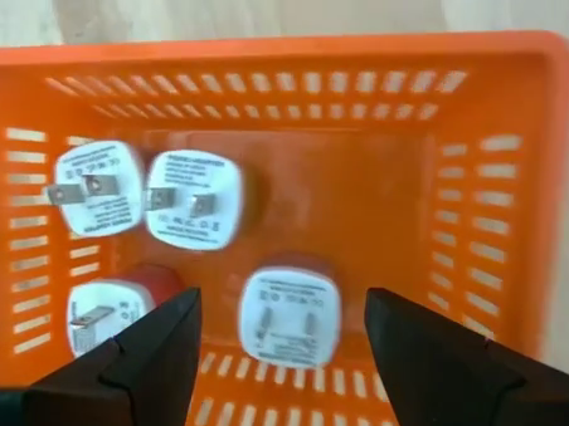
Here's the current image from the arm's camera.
How close are the fingertips to the orange basket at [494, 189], distance-wise in meters? Digits only.
0.061

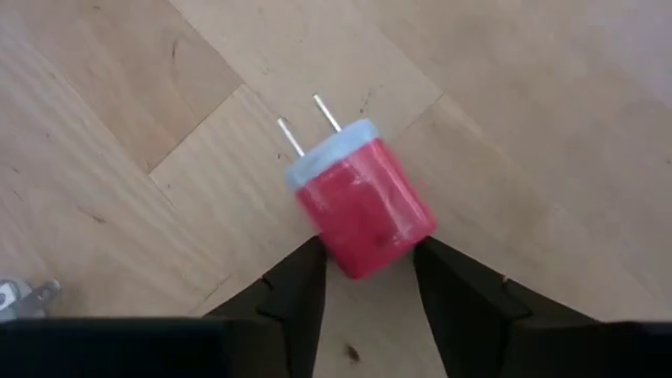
How close are the fingertips to the red charger plug, distance-wise in meters? Digits only.
0.026

